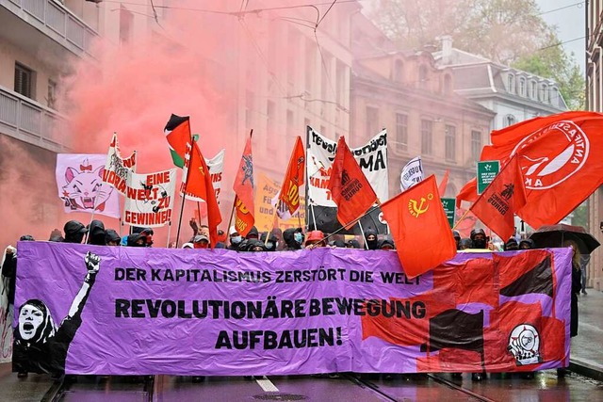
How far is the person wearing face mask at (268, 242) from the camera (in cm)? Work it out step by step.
Edges: (271, 232), (271, 251)
True size ~ 29.4 cm
Apparent size = 251 - 232 = 19 px
Focal length ~ 1020 px
Depth = focal length * true size / apparent size = 1020 * 29.4 / 19 = 1578.3 cm
